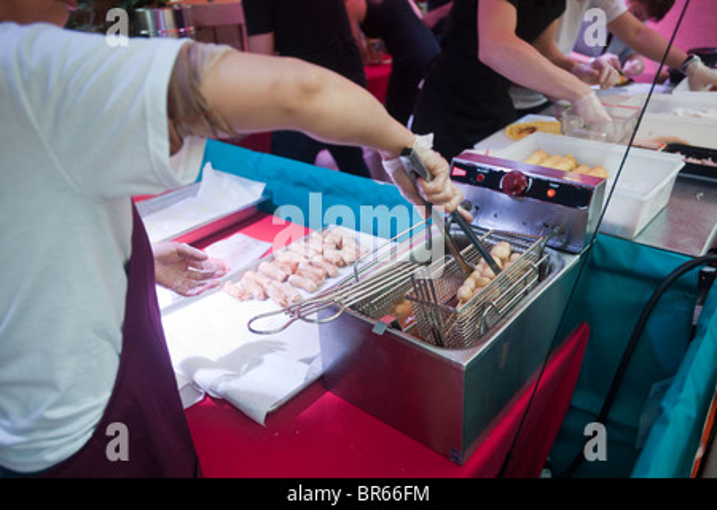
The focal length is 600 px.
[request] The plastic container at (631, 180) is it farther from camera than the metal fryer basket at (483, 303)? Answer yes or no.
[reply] yes
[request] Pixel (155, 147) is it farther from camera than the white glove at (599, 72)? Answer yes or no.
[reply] no
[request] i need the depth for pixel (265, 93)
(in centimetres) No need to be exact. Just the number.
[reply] 64
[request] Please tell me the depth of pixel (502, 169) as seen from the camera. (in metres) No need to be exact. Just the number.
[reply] 1.17
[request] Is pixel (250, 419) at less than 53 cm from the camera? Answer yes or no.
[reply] no
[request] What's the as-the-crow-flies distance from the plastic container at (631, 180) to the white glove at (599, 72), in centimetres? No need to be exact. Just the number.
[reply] 51
